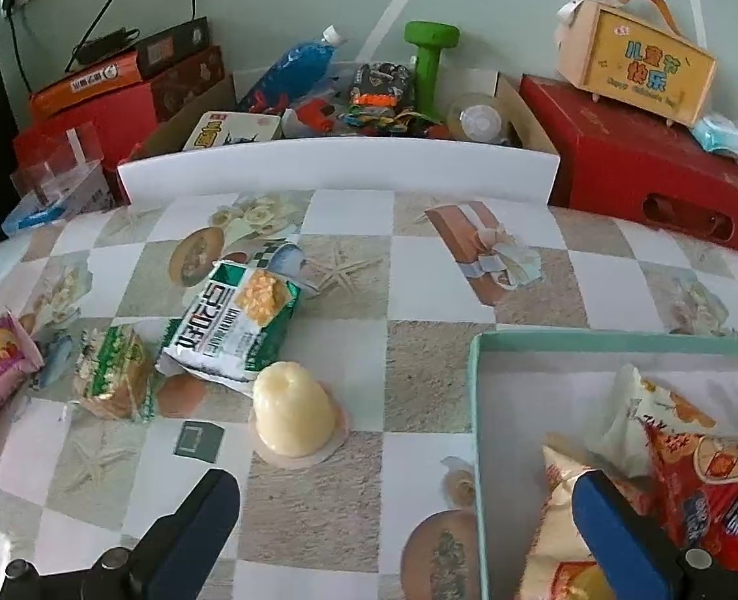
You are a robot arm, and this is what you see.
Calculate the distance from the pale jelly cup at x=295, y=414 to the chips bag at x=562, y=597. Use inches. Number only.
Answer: 4.7
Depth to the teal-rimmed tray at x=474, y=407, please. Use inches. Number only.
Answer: 6.0
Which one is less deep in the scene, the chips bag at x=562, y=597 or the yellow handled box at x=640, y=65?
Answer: chips bag
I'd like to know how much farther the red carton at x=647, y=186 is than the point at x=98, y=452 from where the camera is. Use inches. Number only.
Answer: 6.6
